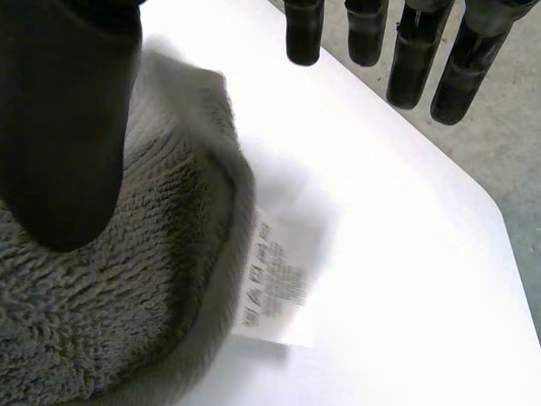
From the camera, how far is pixel 491,71? I need it in cm. Digits only.
51.6
What margin of depth does pixel 300,181 have over pixel 427,384? I need it in cm. Digits only.
6.9
how about pixel 530,378, is it farther than 20 cm from the camera
Yes
i need the depth for pixel 379,346
I need it in cm. Digits only.
20.6
I'm wondering how far pixel 427,384 is from pixel 437,354. I need it in cm. Digits only.
2.8
How far off is pixel 353,404 from whoever took this picture? I need it in cm. Digits only.
17.3
